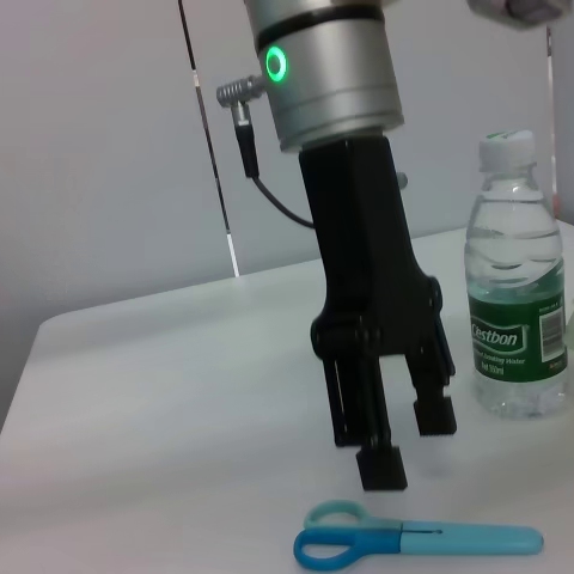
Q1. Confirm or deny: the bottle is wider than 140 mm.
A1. No.

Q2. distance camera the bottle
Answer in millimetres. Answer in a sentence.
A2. The camera sees the bottle at a depth of 431 mm.

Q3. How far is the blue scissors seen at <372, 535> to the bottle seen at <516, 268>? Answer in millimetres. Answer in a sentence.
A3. The 3D distance between the blue scissors seen at <372, 535> and the bottle seen at <516, 268> comes to 174 mm.

